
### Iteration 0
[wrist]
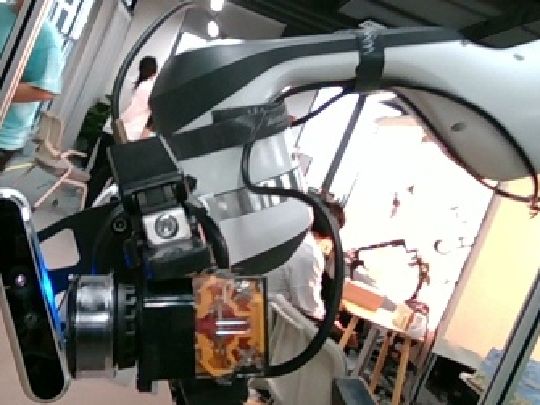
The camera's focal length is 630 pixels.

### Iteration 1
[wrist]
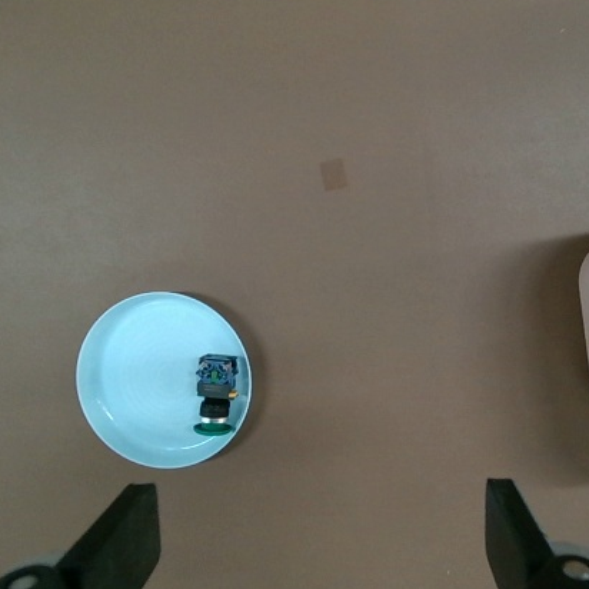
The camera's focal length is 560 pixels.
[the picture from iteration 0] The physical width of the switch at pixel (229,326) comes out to 37 mm.
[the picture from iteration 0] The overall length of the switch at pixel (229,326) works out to 53 mm.
